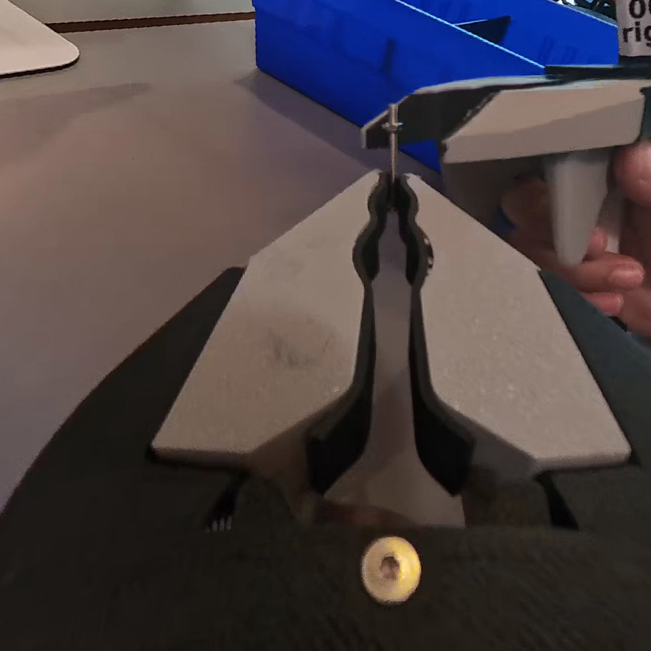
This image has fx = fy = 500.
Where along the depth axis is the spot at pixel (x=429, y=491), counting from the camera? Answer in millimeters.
I'd say 193 millimeters.

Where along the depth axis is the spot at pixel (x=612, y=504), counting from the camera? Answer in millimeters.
I'd say 60 millimeters.

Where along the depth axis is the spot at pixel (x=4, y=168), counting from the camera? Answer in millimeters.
I'd say 273 millimeters.

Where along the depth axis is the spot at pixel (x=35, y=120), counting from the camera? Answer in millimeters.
I'd say 304 millimeters.

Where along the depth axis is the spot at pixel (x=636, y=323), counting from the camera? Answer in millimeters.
I'd say 222 millimeters.

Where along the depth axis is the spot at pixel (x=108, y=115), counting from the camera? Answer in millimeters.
I'd say 321 millimeters.

